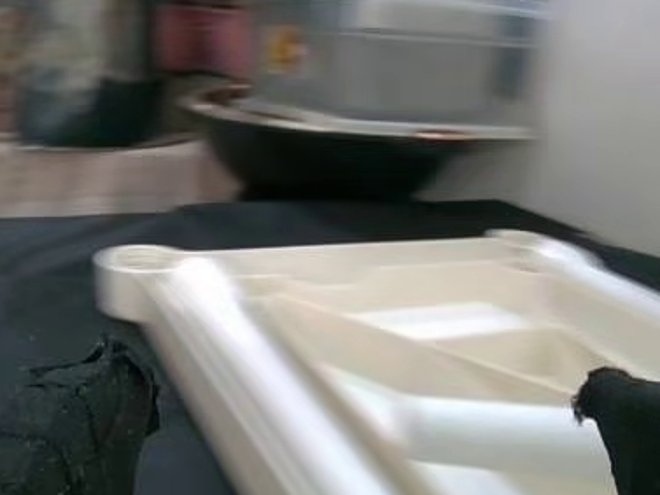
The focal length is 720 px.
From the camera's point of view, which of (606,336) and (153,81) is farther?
(153,81)

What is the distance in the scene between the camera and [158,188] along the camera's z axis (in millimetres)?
1025

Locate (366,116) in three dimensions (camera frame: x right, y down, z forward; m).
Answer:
(0.039, -0.139, 0.771)

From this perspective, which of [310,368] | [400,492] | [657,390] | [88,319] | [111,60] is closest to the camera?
[657,390]

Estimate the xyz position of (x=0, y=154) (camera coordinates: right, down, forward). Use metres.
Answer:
(-0.428, -0.120, 0.931)

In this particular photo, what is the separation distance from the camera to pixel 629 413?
0.304 ft

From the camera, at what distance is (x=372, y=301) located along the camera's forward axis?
0.496 meters

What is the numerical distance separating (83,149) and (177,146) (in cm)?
13.3

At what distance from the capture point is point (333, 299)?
48.2 cm

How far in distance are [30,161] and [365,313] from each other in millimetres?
646

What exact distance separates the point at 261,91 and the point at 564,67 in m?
0.359

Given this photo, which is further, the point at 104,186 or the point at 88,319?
the point at 104,186

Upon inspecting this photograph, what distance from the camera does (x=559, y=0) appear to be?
81.6 cm

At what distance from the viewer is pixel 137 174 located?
3.303 ft

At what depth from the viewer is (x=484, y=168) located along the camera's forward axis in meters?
0.903

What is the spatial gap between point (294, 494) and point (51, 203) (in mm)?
815

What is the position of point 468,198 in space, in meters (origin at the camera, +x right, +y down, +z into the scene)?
(0.176, -0.062, 0.914)

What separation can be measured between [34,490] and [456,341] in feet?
1.150

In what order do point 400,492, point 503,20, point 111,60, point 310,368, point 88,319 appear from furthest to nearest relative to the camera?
point 111,60, point 503,20, point 88,319, point 310,368, point 400,492

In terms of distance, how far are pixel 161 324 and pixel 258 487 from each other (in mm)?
154

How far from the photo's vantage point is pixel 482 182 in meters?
0.909

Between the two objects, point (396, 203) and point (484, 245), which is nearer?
point (484, 245)

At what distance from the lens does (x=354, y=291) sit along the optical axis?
1.629 ft
